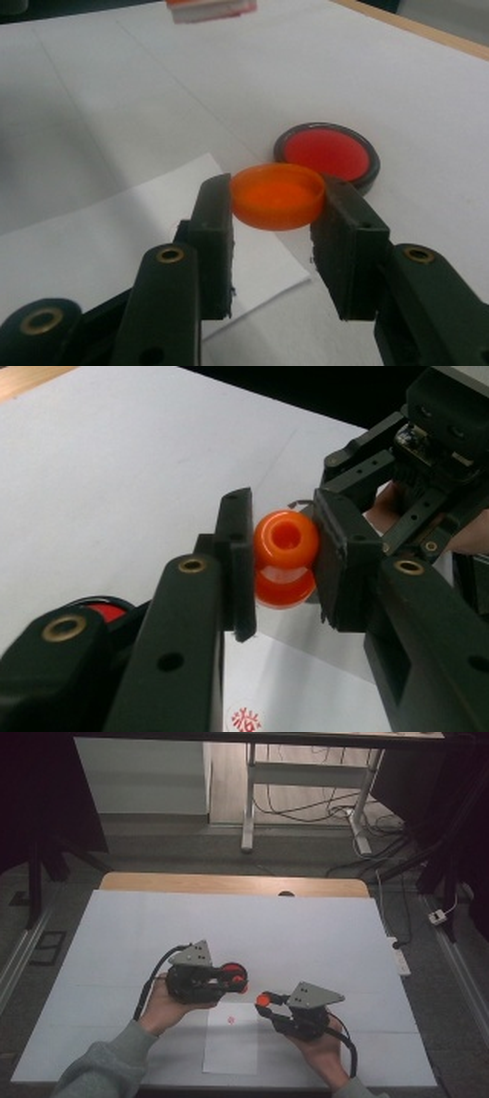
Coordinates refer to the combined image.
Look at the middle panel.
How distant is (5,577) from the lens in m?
0.234

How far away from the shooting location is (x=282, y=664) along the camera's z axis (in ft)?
0.723

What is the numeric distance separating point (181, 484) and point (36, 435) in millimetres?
155

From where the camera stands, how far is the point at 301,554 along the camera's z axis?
0.320 ft

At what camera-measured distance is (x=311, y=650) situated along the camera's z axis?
229 millimetres

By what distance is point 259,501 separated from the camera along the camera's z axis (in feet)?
1.059

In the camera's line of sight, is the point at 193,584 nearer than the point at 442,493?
Yes

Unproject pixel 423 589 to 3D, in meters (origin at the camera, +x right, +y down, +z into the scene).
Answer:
(0.037, 0.008, 0.066)

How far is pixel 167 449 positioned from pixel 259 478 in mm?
102

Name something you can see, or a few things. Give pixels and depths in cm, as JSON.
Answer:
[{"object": "orange stamp", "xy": [284, 555], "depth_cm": 9.7}]

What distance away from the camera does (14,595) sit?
22.6 cm

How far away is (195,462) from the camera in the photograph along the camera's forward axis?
34.7cm

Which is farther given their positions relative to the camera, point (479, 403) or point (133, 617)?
point (479, 403)

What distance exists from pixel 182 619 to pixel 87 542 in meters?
0.232

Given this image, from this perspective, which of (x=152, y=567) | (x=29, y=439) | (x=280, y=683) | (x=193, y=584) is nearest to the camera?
(x=193, y=584)

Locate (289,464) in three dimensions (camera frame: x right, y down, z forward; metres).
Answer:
(0.051, -0.095, 0.371)

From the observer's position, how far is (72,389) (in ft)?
1.321

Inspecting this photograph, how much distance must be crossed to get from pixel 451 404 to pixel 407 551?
2.79 inches
